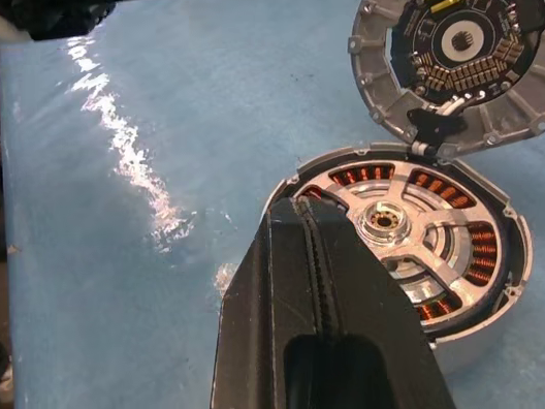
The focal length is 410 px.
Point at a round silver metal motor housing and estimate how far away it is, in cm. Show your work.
Position in the image: (448, 236)
Edges: (332, 152), (508, 314)
Span in the image = √((508 - 332)² + (314 - 152)²) = 239 px
Actual span ≈ 9.0 cm
Depth = focal length × actual span / span in the image = 410 × 9.0 / 239 = 15.4 cm
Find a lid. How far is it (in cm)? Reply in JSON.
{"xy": [467, 40], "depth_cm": 16.1}
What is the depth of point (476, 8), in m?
0.157
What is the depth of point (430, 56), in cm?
17.1
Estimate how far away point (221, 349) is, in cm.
6.1
